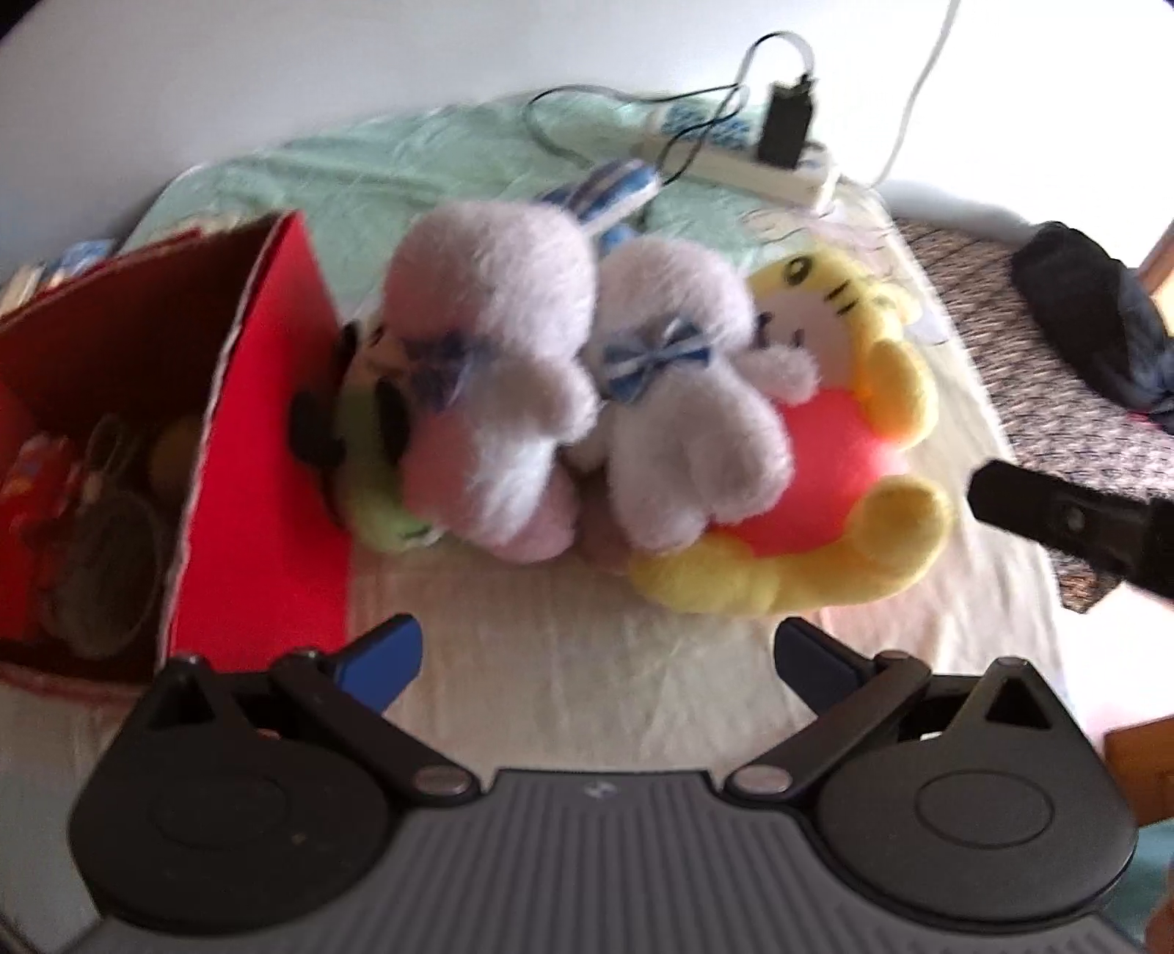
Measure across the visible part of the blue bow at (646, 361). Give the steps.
Real span ≈ 4.1 cm
Edges: (606, 381), (705, 334)
Apparent span = √((705 - 606)² + (381 - 334)²) = 110 px
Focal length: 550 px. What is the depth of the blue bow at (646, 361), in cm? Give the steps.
Distance from the camera = focal length × real span / apparent span = 550 × 4.1 / 110 = 20.5 cm
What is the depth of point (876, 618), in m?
0.249
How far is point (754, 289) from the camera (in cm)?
24.8
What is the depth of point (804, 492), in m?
0.207
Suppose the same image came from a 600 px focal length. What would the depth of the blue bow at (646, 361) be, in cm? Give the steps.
Distance from the camera = focal length × real span / apparent span = 600 × 4.1 / 110 = 22.4 cm
